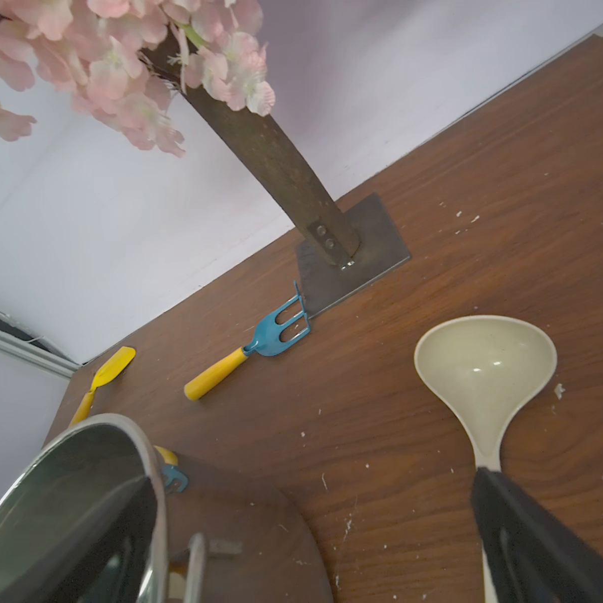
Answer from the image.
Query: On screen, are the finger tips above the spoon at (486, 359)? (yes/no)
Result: No.
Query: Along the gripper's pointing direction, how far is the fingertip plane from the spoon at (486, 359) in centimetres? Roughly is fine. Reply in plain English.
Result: For the fingertips to be even with the spoon at (486, 359), the arm must advance 16 cm.
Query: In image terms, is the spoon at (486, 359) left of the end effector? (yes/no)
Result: No.
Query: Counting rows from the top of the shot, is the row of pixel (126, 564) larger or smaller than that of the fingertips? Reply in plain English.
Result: The row number is larger for pixel (126, 564).
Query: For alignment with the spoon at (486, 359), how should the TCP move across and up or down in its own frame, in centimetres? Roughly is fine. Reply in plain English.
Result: The sideways and vertical offset from the gripper's axis to the spoon at (486, 359) is 15 cm to the right and 7 cm down.
